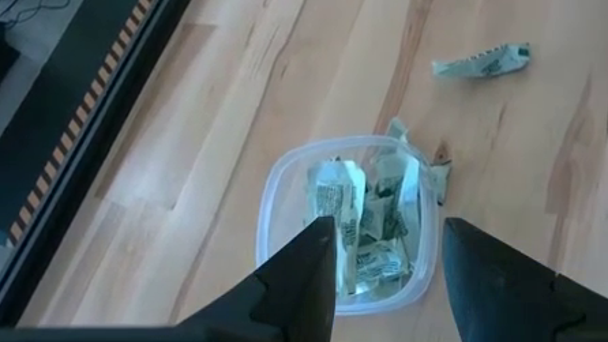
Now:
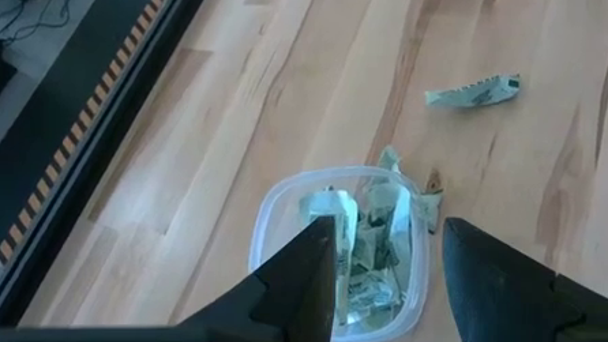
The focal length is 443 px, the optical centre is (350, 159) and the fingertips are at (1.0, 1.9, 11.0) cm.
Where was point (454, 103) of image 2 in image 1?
[463, 73]
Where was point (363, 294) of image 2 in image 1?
[371, 265]
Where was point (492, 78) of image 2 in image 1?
[501, 47]
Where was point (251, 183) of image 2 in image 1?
[257, 158]
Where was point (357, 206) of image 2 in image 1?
[365, 176]
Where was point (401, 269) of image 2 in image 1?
[410, 239]
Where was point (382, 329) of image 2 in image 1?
[390, 297]
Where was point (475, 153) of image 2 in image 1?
[484, 123]
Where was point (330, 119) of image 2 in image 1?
[336, 91]
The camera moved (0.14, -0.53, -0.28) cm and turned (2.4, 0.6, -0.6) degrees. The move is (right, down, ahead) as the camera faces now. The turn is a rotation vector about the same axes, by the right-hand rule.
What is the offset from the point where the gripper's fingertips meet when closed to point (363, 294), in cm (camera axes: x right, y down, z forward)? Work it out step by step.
Match in image 1: (371, 265)
Lens distortion: small
Without the rotation = (371, 265) rotated by (-2.4, -0.6, 0.6) degrees = (365, 285)
Parallax in y = 285 − 294 = -9 px, too small to triangulate
Depth by eye ≈ 20.3 cm
Right of the camera = (x − centre x) × depth / focal length = (363 − 350) × 20.3 / 443 = 0.6 cm
Down from the camera = (y − centre y) × depth / focal length = (294 − 159) × 20.3 / 443 = 6.2 cm
From the fingertips = (right, down, depth) − fingertips = (0.6, 6.2, 20.3) − (1.0, 1.9, 11.0) = (-0.4, 4.3, 9.3) cm
Between the fingers? no
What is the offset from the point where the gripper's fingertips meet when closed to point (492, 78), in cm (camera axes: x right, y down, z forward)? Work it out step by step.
Match in image 1: (501, 47)
Lens distortion: small
Without the rotation = (501, 47) rotated by (-2.4, -0.6, 0.6) degrees = (495, 68)
Parallax in y = 68 − 78 = -10 px
Pixels from centre = 68 − 159 = -91 px
Depth = (focal length × move down − pixels from centre × move ahead) / parallax = (443 × (-0.53) − (-91) × (-0.28)) / (-10) = (-234.79 − 25.48) / (-10) = -260.27 / (-10) = 26.0 cm
Right of the camera = (x − centre x) × depth / focal length = (492 − 350) × 26.0 / 443 = 8.3 cm
Down from the camera = (y − centre y) × depth / focal length = (78 − 159) × 26.0 / 443 = -4.8 cm
From the fingertips = (right, down, depth) − fingertips = (8.3, -4.8, 26.0) − (1.0, 1.9, 11.0) = (7.3, -6.7, 15.0) cm
Between the fingers? no
